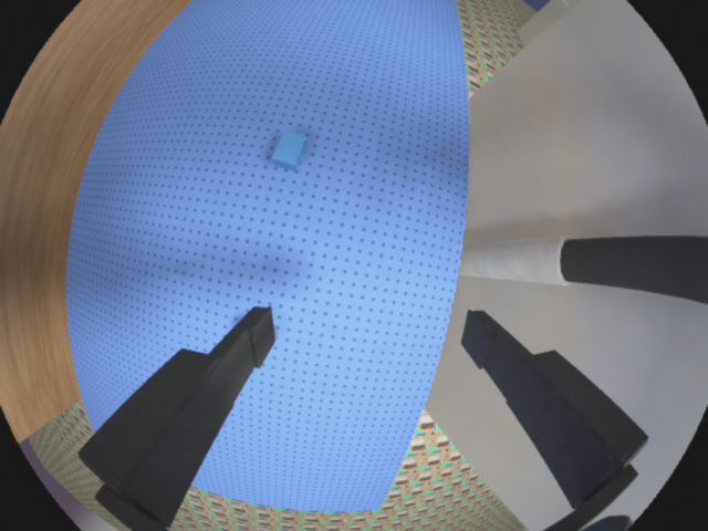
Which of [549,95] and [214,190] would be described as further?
[549,95]

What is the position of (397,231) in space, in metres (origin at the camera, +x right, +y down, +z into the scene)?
(0.050, -0.038, 0.264)

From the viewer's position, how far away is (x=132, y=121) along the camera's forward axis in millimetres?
195

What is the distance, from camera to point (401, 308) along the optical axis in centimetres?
26.6

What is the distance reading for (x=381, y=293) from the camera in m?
0.262

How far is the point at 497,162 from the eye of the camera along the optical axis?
576 millimetres

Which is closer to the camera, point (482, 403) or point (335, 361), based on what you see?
point (335, 361)

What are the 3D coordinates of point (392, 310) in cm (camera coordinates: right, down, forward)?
(4.4, 5.1, 26.4)

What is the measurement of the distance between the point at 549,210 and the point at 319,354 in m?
0.535

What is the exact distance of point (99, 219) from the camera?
0.193m

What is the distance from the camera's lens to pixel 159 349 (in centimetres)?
21.7

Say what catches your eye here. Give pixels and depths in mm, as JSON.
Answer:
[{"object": "block", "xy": [290, 151], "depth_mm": 222}]

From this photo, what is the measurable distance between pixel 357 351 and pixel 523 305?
1.361 ft

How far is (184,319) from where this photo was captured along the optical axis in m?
0.224

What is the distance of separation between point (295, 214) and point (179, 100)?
0.258m

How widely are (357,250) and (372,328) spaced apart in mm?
89

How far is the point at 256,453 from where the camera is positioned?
0.238m

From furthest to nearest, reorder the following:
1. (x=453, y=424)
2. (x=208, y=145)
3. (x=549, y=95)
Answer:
(x=453, y=424) > (x=549, y=95) > (x=208, y=145)
